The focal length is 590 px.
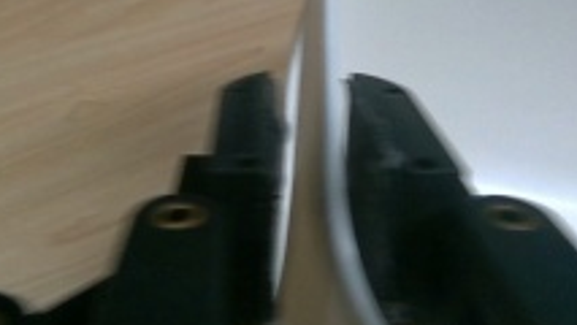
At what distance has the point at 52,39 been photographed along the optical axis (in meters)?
0.29

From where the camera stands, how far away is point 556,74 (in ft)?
0.72

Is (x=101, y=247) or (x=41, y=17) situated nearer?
(x=101, y=247)

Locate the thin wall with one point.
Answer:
(318, 117)

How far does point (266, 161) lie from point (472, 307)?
0.03 m

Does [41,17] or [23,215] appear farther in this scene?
[41,17]

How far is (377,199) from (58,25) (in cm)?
26.8

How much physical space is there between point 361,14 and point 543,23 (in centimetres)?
6.4

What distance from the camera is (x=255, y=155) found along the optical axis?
8.1 centimetres

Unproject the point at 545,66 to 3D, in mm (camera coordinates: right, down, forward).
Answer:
(94, -36, 219)

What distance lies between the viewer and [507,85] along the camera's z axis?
22.4cm

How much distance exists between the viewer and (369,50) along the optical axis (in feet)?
0.70

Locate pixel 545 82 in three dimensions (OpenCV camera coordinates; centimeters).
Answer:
(9.6, -3.0, 22.3)

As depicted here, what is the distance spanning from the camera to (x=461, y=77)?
222 millimetres

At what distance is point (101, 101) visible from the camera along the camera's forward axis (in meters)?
0.27

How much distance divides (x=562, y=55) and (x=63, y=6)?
244 mm

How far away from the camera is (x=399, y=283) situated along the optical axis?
78mm

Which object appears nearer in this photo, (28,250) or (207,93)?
(28,250)
